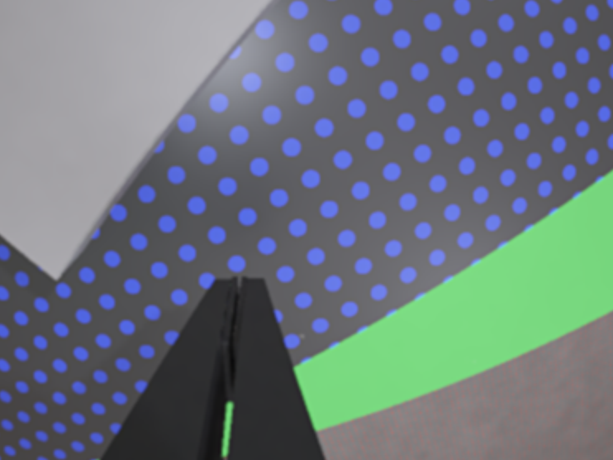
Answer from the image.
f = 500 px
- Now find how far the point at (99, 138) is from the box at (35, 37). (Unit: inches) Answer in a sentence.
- I'd say 1.3 inches.
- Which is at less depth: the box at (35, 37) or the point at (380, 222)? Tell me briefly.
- Closer: the box at (35, 37)
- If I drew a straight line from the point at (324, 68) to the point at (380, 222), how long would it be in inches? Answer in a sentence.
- I'd say 2.1 inches.
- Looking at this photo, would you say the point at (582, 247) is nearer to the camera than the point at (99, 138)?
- Nope
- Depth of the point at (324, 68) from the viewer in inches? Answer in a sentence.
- That's 5.8 inches.
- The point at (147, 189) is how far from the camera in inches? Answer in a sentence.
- I'd say 6.1 inches.
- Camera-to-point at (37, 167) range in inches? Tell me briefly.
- Close to 4.8 inches.
